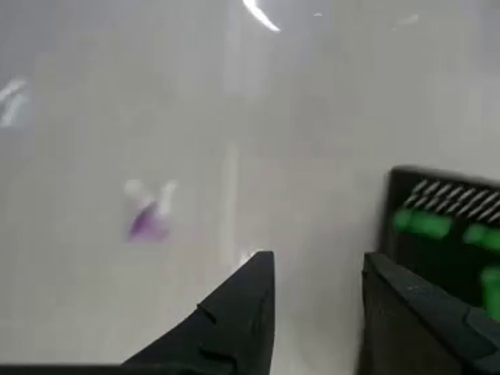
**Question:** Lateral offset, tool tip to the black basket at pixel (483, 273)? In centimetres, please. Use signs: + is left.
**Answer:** -11.4

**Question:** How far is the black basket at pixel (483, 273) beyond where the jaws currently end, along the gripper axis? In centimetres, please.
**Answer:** 14.6

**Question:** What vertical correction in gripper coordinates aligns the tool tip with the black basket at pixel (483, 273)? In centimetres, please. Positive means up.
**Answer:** -8.3

